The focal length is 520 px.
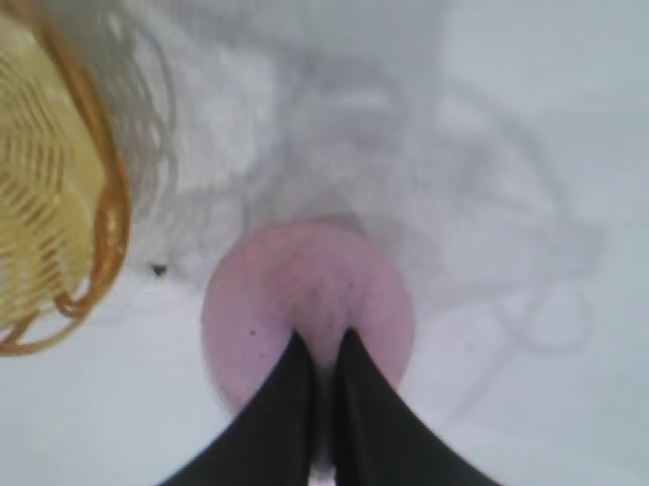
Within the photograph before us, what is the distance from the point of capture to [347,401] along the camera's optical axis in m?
0.088

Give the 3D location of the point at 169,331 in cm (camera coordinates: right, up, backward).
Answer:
(-5.2, -3.3, -17.3)

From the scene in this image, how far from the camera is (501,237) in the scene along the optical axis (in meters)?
0.159

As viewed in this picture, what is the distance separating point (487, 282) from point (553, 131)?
5.0cm

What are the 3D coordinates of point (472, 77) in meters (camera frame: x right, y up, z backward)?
(0.039, 0.042, -0.141)

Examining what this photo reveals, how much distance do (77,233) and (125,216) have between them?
18 mm

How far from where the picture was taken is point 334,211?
156 millimetres

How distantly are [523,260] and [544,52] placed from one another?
6.1 centimetres

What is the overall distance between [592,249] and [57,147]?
0.508 ft

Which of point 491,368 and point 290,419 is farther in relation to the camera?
point 491,368

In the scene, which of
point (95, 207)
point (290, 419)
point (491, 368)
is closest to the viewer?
point (290, 419)

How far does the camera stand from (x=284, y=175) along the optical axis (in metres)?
0.152

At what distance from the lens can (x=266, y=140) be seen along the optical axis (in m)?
0.148

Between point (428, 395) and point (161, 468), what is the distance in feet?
0.337

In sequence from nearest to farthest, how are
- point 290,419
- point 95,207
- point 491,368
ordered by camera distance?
point 290,419
point 95,207
point 491,368

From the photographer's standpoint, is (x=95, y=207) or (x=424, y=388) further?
(x=424, y=388)

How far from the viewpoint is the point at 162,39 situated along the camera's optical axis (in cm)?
13.8

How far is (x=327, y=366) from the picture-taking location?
0.102m

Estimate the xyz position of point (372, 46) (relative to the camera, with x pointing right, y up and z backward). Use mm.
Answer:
(12, 49, -138)

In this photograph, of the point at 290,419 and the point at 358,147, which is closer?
the point at 290,419

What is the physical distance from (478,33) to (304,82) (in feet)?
0.154

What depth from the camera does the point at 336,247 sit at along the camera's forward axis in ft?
0.508

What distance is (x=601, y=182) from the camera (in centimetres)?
15.2
